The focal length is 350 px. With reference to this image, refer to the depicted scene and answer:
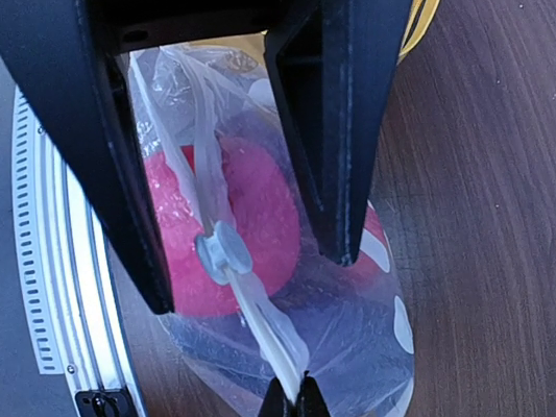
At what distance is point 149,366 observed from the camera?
31.6cm

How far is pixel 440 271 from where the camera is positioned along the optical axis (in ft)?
1.04

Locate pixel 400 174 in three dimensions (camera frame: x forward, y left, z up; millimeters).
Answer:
(330, -119, 33)

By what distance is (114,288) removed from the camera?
329 millimetres

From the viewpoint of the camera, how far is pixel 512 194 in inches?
12.66

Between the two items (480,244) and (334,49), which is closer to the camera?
(334,49)

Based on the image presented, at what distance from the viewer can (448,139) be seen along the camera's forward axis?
1.090 feet

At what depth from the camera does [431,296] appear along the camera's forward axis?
313mm

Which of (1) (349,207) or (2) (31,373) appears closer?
(1) (349,207)

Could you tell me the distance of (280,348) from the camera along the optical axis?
0.08m

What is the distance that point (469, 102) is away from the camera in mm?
337

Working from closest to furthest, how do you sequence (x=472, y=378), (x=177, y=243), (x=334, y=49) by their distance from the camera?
(x=334, y=49) < (x=177, y=243) < (x=472, y=378)

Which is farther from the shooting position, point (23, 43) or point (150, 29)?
point (150, 29)

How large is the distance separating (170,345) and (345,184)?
307 millimetres

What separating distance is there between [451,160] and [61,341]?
46.0 cm

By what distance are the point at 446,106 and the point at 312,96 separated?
307 millimetres

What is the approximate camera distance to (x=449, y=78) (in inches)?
13.43

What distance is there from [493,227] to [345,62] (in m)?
0.34

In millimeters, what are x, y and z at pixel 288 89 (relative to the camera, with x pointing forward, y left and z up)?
(98, -3, 34)

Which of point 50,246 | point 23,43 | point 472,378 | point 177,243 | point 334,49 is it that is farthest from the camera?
point 50,246

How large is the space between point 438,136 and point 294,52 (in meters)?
0.29

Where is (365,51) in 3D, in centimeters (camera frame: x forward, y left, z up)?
(5.9, -1.6, 2.9)

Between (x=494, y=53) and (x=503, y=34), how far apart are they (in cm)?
4.0
